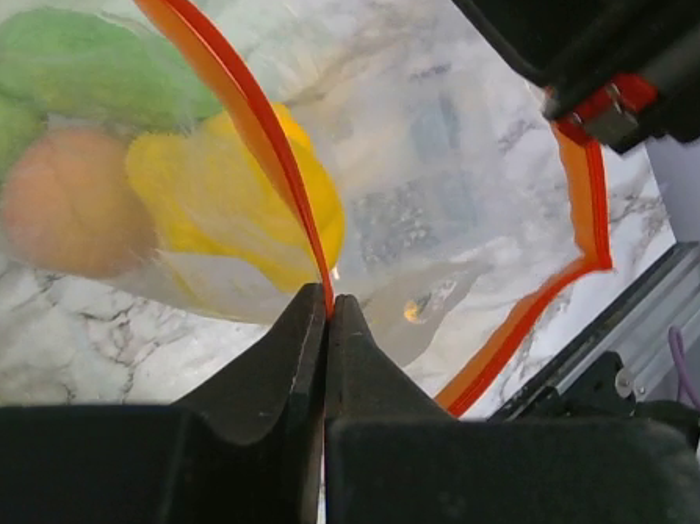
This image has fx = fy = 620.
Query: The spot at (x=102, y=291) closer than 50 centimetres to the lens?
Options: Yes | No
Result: Yes
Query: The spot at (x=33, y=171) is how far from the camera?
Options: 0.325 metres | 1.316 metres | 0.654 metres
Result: 0.325 metres
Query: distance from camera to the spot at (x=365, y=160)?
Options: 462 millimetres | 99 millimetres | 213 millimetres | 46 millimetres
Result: 462 millimetres
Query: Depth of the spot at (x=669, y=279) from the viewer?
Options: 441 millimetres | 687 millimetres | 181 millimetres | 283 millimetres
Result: 687 millimetres
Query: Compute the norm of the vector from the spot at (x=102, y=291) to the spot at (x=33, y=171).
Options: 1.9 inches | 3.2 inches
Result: 3.2 inches
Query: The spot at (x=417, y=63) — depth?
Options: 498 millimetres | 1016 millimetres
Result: 498 millimetres
